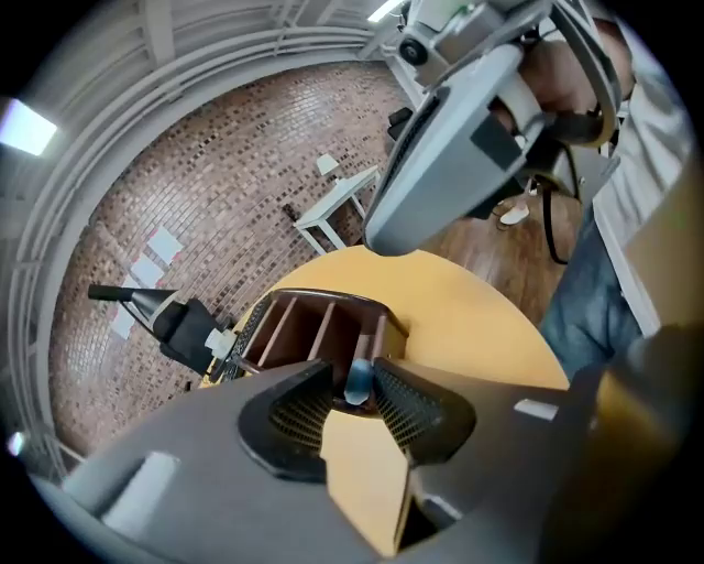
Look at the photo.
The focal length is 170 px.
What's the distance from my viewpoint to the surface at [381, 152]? It's about 82.8 in away.
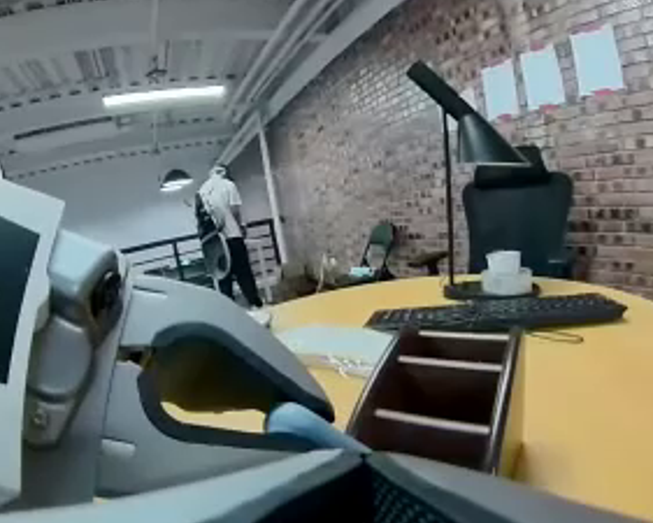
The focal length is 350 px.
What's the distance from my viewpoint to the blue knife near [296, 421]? It's about 6.0 in away.
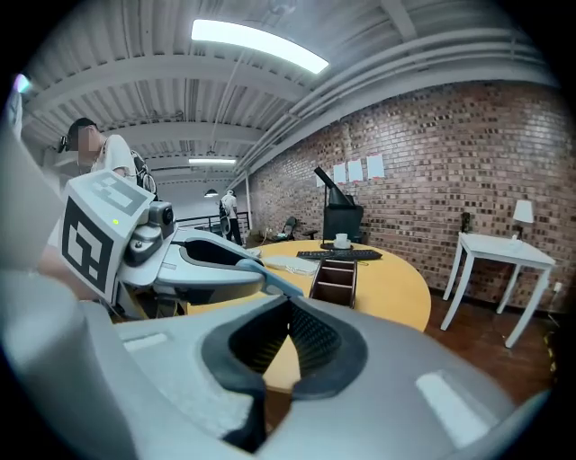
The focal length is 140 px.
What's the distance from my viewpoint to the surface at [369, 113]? It's about 53.4 in away.
